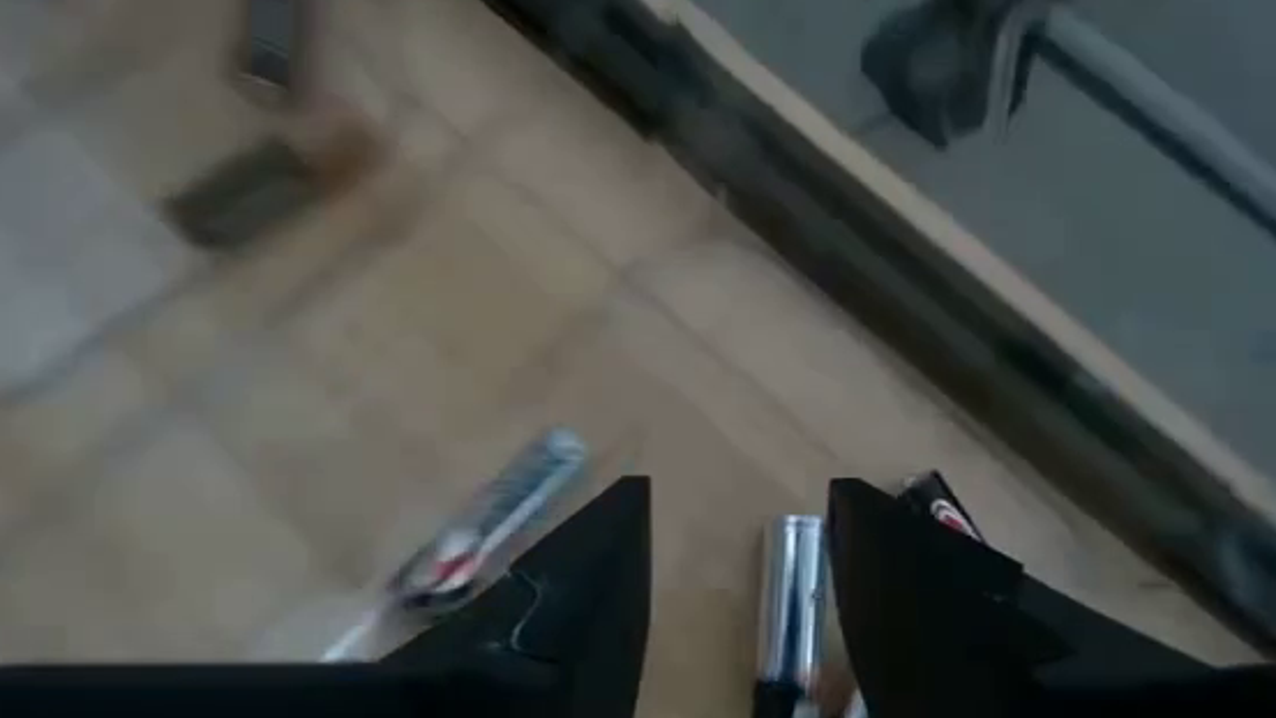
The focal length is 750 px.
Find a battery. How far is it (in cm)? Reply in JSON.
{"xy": [792, 592], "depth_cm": 17.1}
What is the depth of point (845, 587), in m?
0.095
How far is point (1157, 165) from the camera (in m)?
0.215
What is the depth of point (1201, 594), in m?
0.183
